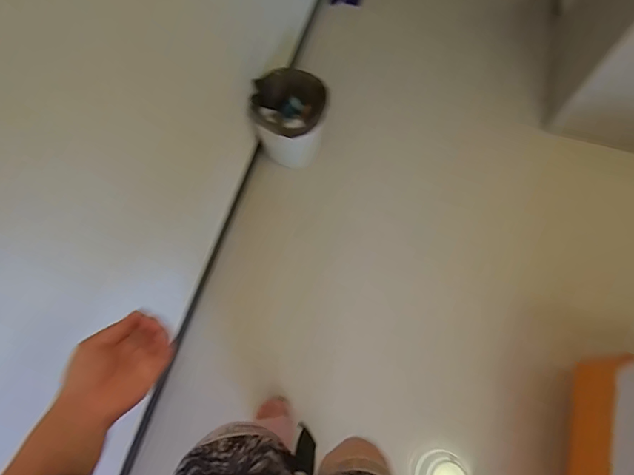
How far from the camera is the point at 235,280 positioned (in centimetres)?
148.5

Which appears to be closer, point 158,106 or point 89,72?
point 89,72

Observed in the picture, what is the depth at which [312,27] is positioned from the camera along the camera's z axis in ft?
5.574

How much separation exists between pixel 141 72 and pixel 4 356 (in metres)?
0.389

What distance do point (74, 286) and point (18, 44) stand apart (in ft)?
1.102

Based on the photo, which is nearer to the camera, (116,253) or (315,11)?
(116,253)

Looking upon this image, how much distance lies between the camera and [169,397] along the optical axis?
4.292ft

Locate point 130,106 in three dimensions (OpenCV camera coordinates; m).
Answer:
(-0.236, -0.166, 0.522)

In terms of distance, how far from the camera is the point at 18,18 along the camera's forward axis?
0.321 metres

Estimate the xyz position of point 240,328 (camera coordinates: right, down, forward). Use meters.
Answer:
(-0.276, 0.329, 1.481)

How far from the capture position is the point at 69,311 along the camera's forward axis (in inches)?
22.79

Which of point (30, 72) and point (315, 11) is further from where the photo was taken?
point (315, 11)

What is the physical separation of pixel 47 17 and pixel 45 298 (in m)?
0.343

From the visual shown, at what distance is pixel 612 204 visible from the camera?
205.4 cm

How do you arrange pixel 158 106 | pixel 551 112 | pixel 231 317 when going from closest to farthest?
pixel 158 106 → pixel 231 317 → pixel 551 112

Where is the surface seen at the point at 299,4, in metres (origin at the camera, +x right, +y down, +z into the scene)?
(-0.066, -0.888, 1.569)

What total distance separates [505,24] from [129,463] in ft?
8.296

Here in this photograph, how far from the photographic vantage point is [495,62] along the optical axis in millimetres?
2088

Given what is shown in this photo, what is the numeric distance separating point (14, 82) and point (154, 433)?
1.189m

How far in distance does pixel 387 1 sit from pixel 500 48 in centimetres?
64.9

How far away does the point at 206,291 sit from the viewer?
1.436m

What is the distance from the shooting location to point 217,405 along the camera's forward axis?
1389 millimetres

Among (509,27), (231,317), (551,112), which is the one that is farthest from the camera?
(509,27)
